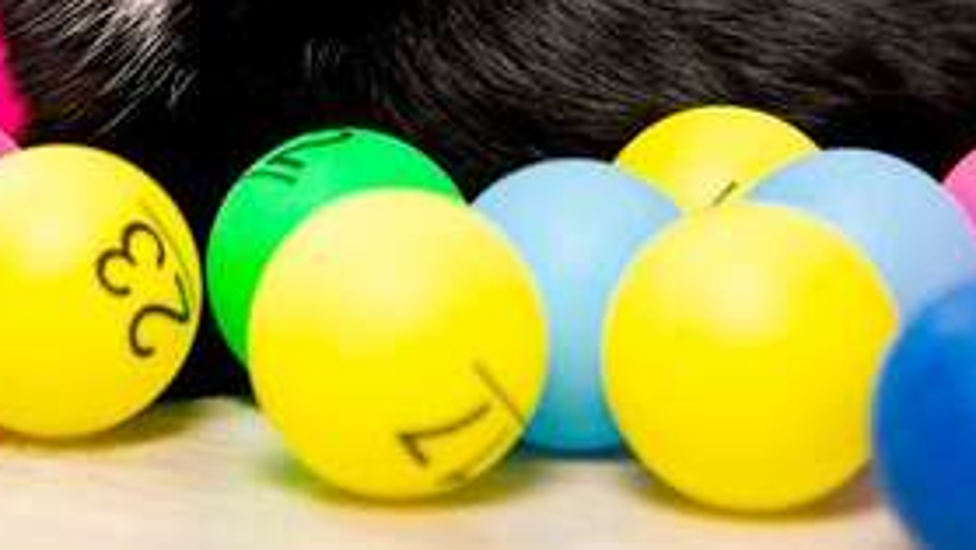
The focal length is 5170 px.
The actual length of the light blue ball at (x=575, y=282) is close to 0.040 meters.
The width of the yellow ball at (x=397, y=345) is 0.041 meters.
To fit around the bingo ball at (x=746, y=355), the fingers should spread 0.040 meters.
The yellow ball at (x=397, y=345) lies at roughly 0.672 meters from the camera.
